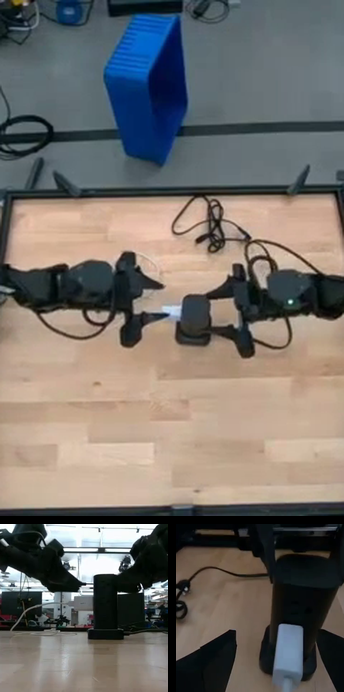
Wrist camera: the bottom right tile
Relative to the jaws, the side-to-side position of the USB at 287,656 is 0.01 m to the right.
